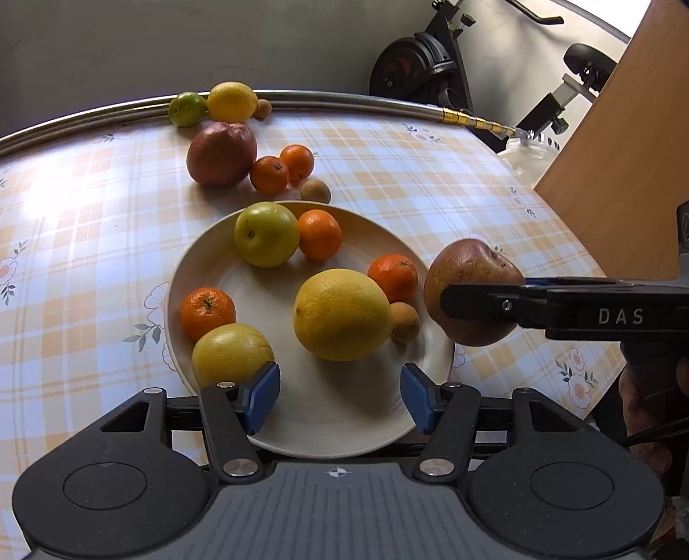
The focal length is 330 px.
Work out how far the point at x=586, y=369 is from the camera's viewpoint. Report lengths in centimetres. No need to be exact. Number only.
28
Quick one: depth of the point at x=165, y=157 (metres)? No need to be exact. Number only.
0.31
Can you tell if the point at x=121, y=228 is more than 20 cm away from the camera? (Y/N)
Y.
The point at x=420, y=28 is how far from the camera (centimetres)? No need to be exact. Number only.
127
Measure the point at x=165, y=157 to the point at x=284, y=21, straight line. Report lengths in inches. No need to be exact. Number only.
47
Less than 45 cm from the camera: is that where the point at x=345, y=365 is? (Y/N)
Y.
